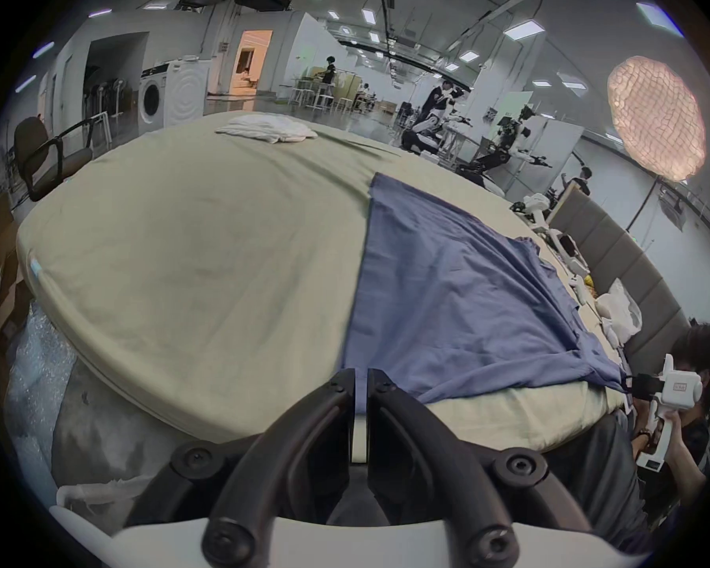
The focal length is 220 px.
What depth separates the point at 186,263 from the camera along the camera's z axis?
7.61 inches

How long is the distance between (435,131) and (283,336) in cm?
452.6

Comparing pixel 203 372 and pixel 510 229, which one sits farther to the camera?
pixel 510 229

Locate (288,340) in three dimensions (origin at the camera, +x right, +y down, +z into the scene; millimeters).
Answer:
(-56, 48, 180)

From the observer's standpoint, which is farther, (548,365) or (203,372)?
(548,365)

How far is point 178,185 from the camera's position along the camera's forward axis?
276 millimetres

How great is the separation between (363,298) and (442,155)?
4.463 m

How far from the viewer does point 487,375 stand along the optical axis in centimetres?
20.3

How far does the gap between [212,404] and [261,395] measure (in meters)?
0.038

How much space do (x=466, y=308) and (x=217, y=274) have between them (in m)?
0.298

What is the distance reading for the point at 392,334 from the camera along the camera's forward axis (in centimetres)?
21.0

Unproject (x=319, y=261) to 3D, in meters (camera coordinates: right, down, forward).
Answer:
(-0.041, -0.026, 0.255)

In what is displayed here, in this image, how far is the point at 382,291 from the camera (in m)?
0.248

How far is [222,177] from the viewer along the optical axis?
0.322 metres

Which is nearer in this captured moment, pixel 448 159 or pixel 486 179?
pixel 486 179

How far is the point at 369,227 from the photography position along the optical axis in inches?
12.84

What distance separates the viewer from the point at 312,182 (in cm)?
38.4

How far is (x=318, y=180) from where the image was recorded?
0.397m

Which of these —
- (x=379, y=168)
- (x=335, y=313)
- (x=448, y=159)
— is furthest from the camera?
(x=448, y=159)

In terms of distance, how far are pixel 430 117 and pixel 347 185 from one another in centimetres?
400.6

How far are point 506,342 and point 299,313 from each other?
268mm

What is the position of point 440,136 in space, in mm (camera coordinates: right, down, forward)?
(1570, -2752, 3369)

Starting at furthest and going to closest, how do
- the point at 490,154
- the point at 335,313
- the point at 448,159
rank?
the point at 448,159, the point at 490,154, the point at 335,313
